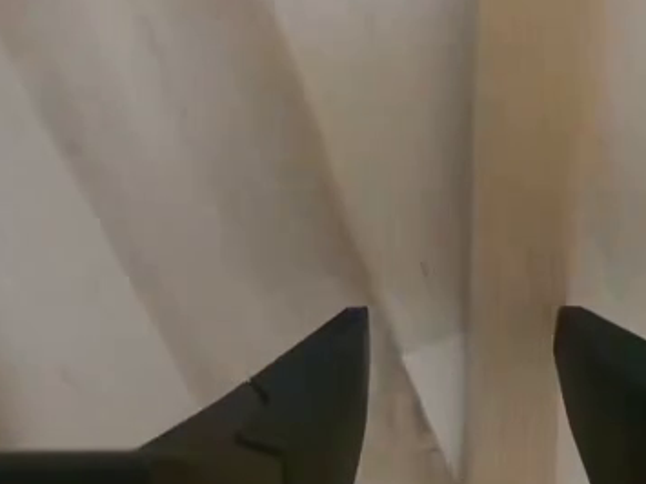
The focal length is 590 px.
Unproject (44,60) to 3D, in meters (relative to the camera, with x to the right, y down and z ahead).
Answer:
(-0.051, -0.034, 0.118)

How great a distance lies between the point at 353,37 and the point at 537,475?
10.1 cm

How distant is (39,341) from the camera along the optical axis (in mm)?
137

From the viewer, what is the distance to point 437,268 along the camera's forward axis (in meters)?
0.117

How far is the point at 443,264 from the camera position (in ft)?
0.383

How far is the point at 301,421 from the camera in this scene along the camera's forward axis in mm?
66

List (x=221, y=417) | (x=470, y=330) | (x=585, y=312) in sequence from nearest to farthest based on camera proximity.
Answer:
(x=221, y=417) < (x=585, y=312) < (x=470, y=330)

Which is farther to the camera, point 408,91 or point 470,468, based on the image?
point 470,468

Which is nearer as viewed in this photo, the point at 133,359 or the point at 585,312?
the point at 585,312

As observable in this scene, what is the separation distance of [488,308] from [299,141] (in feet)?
0.166

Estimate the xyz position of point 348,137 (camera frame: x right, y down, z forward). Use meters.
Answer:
(0.005, -0.020, 0.113)

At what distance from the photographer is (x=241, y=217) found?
0.397 feet

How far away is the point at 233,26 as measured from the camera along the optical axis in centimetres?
11.0

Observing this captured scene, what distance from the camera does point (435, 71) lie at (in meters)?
0.106

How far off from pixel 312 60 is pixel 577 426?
0.260 ft

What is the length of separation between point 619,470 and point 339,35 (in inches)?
3.34

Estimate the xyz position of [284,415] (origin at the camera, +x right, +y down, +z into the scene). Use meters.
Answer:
(-0.004, 0.019, 0.067)

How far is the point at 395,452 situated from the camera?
0.131m

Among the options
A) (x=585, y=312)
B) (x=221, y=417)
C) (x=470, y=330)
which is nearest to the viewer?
(x=221, y=417)

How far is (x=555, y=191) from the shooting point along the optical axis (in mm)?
109

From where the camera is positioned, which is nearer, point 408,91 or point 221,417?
point 221,417

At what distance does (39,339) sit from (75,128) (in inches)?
1.86

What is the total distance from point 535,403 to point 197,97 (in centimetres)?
9.3
